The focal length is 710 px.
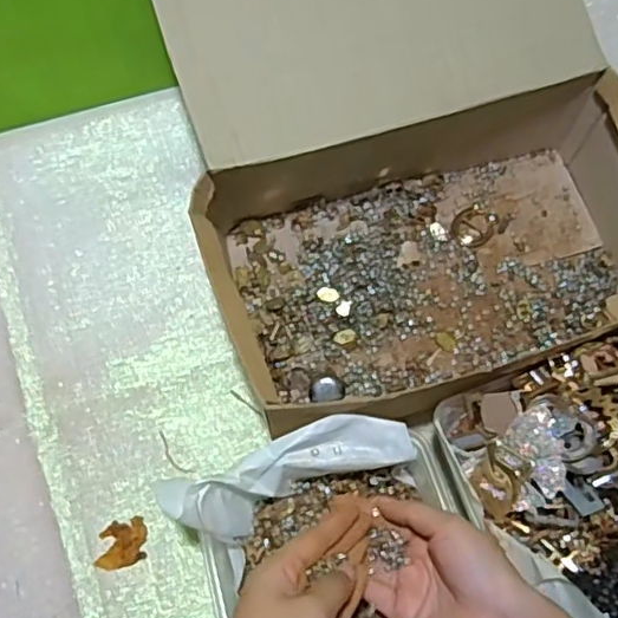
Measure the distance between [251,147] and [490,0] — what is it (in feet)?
0.722

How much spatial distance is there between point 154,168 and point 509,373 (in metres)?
0.353

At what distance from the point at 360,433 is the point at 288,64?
0.928 ft

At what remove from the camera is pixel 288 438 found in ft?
1.521

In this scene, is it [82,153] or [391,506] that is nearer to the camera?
[391,506]

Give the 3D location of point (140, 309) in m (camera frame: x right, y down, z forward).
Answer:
(-0.138, 0.002, 0.591)

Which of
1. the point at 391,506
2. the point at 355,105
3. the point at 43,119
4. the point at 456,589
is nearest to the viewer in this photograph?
the point at 456,589

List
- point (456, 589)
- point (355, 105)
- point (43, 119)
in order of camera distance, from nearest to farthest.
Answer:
point (456, 589), point (355, 105), point (43, 119)

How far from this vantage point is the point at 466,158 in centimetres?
63.2

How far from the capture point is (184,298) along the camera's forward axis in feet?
1.939

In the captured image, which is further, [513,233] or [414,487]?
[513,233]

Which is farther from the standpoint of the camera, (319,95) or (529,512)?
(319,95)

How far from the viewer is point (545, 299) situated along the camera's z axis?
58.0 centimetres

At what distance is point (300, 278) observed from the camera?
1.946ft

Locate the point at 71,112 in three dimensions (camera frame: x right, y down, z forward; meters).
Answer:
(-0.212, -0.173, 0.666)

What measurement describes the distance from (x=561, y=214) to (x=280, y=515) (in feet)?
1.164

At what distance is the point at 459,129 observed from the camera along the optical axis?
0.588 metres

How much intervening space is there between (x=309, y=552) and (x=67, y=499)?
234 mm

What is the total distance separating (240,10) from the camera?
22.04 inches

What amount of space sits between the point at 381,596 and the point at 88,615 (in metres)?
0.219

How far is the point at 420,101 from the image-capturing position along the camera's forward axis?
1.800 ft

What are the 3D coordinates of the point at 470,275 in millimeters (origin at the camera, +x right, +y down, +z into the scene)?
(136, -27, 593)

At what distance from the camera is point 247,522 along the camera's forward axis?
481 mm
